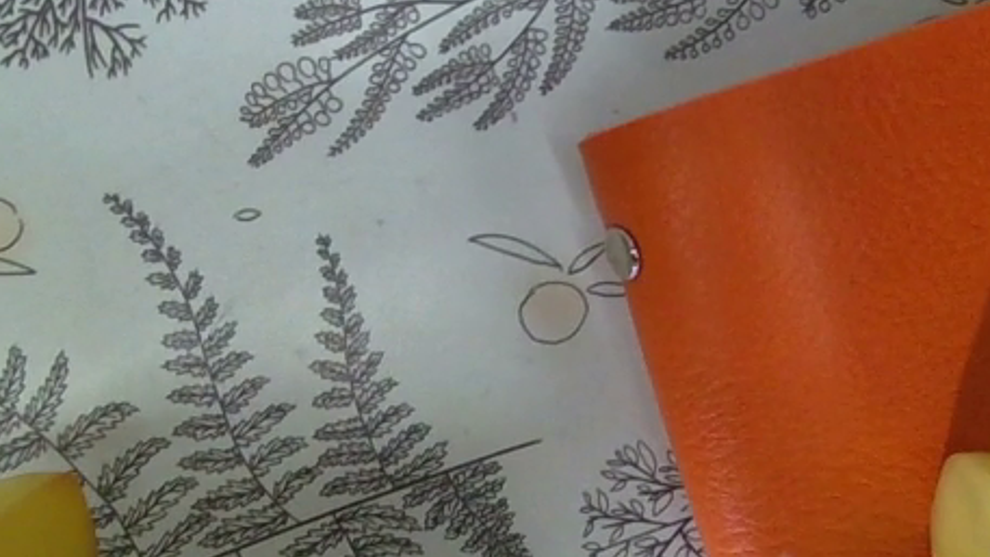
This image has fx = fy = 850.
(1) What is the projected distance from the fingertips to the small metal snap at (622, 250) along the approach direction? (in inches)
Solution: 0.7 in
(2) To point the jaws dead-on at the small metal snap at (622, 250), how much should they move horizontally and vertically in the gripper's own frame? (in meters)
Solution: 0.013 m right / 0.023 m up
